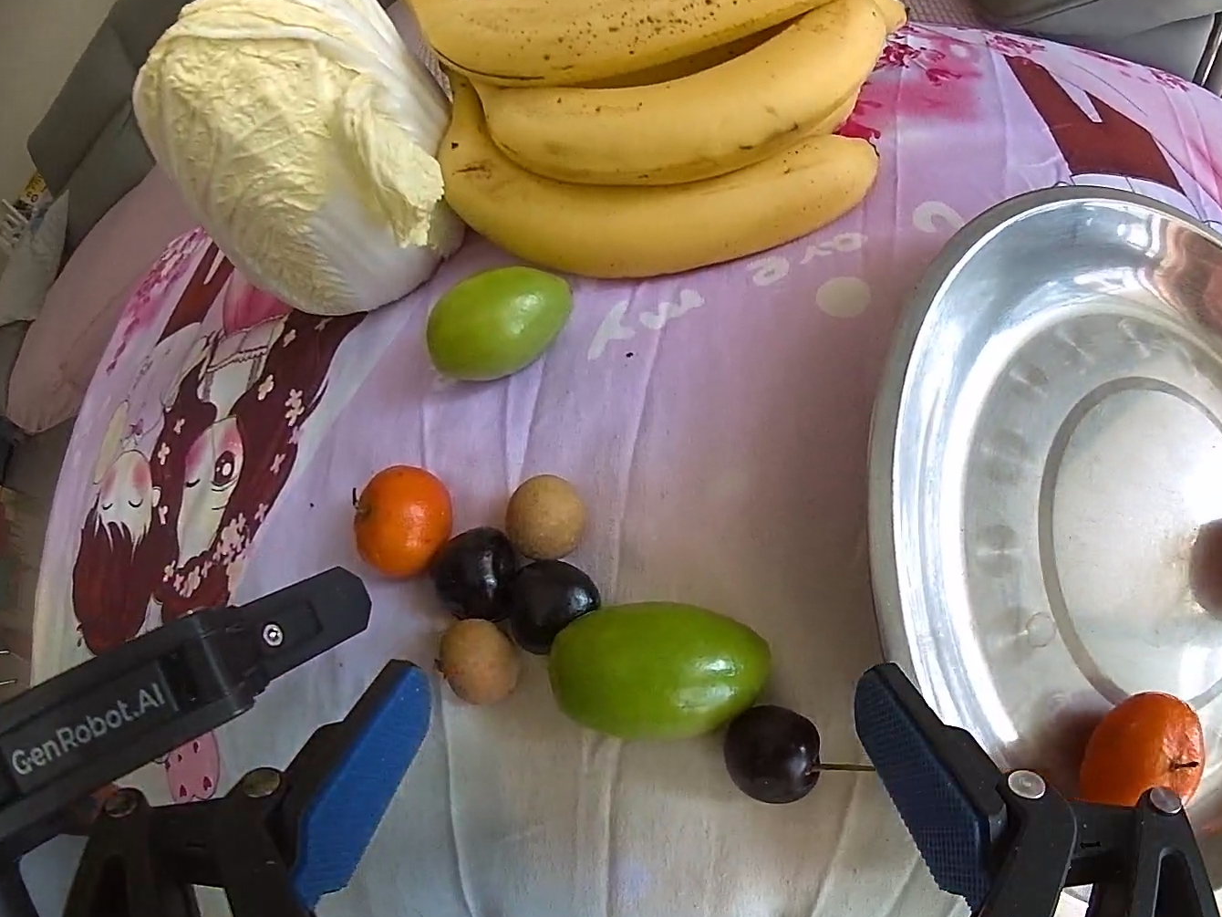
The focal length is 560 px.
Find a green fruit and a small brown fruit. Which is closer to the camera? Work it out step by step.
Green fruit: pixel (635, 672), depth ≈ 13.2 cm
Small brown fruit: pixel (543, 511), depth ≈ 16.3 cm
Compare the depths: 13.2 < 16.3
Closer: green fruit
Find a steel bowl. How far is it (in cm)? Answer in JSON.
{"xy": [1095, 388], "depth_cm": 13.9}
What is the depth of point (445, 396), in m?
0.204
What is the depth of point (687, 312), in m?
0.190
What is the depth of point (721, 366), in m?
0.178
